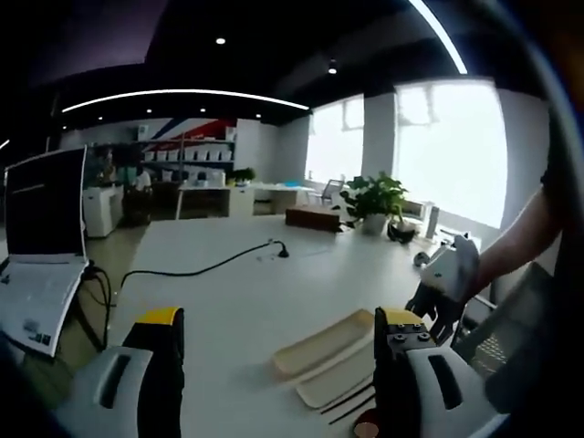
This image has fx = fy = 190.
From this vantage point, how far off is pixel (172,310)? 86 mm.
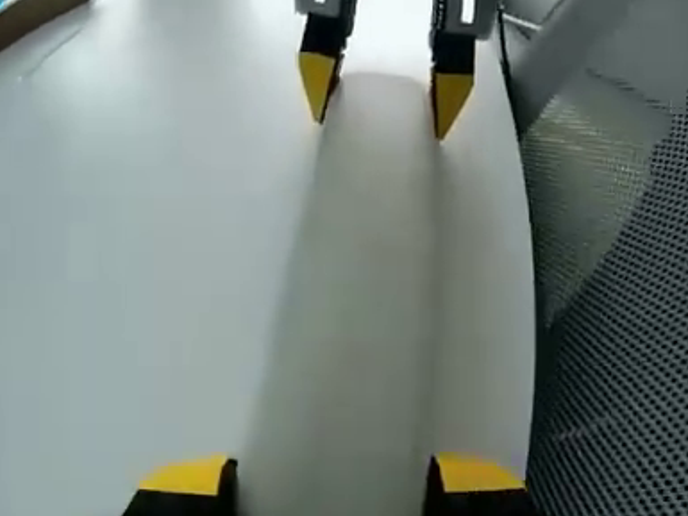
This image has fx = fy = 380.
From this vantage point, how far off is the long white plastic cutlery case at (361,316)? 121 mm.
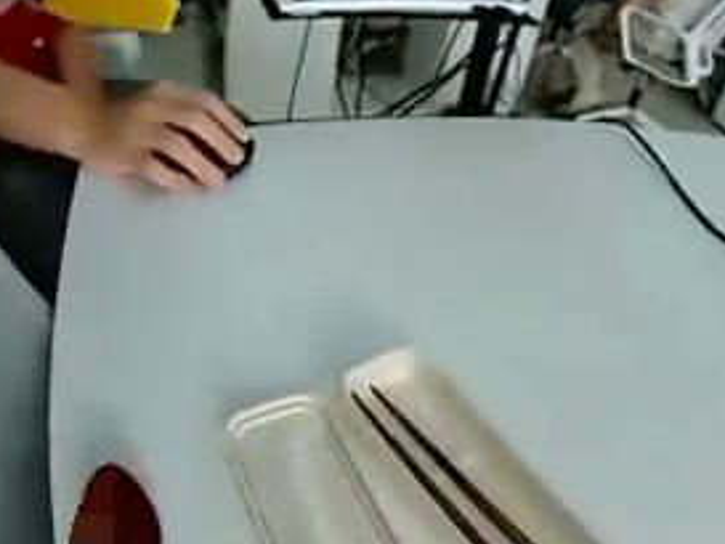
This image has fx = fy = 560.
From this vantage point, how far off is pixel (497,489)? 251 mm.
